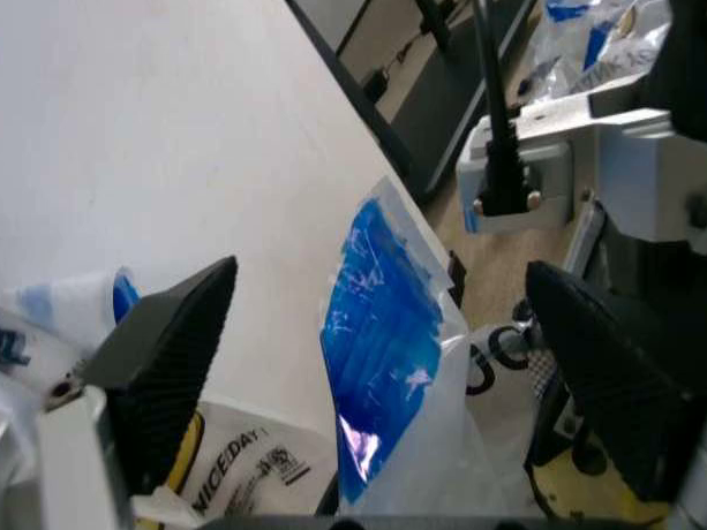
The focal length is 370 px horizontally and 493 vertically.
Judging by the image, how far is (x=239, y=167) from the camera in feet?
1.59

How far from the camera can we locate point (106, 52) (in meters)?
0.40

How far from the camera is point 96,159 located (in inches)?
14.81

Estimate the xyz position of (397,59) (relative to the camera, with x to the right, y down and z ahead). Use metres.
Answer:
(0.229, -0.804, 1.953)

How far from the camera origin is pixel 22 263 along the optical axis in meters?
0.32

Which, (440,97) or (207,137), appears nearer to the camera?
(207,137)

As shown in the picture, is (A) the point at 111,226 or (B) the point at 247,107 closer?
(A) the point at 111,226

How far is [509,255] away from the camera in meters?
0.73

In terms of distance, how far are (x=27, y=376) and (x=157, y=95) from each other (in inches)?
10.03

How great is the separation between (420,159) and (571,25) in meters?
0.43

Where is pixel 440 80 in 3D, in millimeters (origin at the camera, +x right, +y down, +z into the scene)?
(286, -458, 1236)

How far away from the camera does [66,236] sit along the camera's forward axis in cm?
34.9

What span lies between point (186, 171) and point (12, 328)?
202mm

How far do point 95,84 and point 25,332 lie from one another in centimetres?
20.2

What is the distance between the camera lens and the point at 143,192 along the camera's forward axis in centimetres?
40.2

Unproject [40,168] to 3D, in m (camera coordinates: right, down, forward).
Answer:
(-0.292, -0.067, 0.344)

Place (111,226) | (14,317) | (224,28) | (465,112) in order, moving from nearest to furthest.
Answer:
(14,317)
(111,226)
(224,28)
(465,112)

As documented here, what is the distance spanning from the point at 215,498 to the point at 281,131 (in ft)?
1.20

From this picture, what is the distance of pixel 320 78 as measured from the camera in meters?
0.62

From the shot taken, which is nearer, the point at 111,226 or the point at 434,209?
the point at 111,226

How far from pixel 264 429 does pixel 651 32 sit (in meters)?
0.71

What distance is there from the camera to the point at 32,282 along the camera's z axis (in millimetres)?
327

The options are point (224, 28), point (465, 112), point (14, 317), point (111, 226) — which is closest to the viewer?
point (14, 317)
